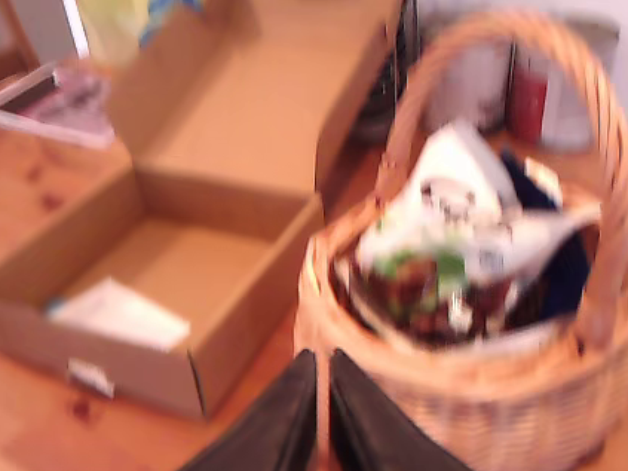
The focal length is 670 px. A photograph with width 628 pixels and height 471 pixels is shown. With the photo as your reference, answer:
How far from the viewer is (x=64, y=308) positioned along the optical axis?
1.844 feet

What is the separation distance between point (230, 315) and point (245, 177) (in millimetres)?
178

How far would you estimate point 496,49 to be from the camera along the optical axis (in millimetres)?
697

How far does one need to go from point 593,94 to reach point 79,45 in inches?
38.44

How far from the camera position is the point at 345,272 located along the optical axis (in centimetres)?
40.5

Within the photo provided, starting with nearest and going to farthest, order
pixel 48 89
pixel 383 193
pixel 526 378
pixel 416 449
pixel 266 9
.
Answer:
1. pixel 416 449
2. pixel 526 378
3. pixel 383 193
4. pixel 266 9
5. pixel 48 89

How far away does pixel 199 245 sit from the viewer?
625 mm

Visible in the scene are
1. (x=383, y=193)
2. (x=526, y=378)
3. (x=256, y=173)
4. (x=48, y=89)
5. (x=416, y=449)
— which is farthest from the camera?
(x=48, y=89)

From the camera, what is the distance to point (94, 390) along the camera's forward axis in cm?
49.1

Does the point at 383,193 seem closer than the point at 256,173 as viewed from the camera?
Yes

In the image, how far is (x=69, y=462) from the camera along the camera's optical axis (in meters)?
0.442

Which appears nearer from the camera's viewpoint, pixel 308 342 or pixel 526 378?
pixel 526 378

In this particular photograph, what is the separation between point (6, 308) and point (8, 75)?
0.752 meters

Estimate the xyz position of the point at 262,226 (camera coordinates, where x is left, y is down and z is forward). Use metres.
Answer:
(0.048, -0.008, 0.614)

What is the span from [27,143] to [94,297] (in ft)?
1.168

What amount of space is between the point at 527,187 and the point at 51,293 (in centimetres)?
39.2

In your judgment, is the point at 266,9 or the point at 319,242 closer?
the point at 319,242

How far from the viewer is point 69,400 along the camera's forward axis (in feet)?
1.593

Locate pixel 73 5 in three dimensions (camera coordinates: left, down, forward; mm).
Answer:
(359, -344, 1004)

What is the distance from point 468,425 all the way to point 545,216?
11.8 cm

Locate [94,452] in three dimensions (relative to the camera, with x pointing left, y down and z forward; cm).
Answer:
(14.5, 14.3, 44.7)

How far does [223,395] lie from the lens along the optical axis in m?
0.472

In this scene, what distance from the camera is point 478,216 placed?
0.366 meters
